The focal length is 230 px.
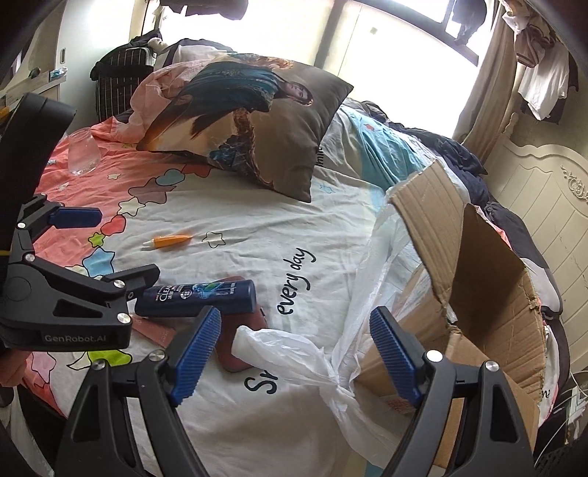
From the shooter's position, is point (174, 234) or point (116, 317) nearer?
point (116, 317)

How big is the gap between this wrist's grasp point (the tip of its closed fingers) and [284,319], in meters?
0.135

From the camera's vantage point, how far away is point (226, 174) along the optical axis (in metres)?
0.429

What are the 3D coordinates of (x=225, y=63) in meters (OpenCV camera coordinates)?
(-0.161, -0.441, 0.373)

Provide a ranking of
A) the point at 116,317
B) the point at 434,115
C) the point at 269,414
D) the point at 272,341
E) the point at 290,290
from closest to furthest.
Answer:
1. the point at 116,317
2. the point at 272,341
3. the point at 269,414
4. the point at 290,290
5. the point at 434,115

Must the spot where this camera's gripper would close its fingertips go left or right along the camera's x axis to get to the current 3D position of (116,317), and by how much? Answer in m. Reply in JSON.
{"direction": "left", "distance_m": 0.085}

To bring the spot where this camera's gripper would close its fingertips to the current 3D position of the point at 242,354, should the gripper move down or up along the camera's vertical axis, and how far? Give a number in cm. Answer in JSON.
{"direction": "down", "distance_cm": 4.0}

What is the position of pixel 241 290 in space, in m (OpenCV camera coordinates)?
(-0.050, 0.037, 0.206)

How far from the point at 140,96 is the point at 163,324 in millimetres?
641

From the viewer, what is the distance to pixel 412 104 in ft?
3.369

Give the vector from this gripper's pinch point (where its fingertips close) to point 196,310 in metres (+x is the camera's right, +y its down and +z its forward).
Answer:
(-0.096, 0.021, 0.070)

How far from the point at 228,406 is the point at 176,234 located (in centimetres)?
23.9

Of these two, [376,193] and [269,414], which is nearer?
[269,414]

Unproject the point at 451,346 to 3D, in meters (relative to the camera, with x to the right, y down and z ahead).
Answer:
(0.091, 0.056, 0.099)

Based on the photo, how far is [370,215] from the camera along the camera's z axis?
0.462 meters

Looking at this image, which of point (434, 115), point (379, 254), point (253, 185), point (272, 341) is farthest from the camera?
point (434, 115)

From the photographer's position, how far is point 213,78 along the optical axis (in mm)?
349

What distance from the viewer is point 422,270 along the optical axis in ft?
0.980

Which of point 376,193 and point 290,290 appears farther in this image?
point 376,193

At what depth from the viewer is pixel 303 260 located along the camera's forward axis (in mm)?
327

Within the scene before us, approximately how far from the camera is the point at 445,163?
24.13 inches

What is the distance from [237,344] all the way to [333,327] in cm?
14.7

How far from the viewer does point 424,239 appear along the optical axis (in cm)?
12.3

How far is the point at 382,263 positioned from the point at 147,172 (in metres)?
0.487

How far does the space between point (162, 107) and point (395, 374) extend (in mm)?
686

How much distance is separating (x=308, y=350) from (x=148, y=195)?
0.370 metres

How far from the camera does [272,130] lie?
0.358 m
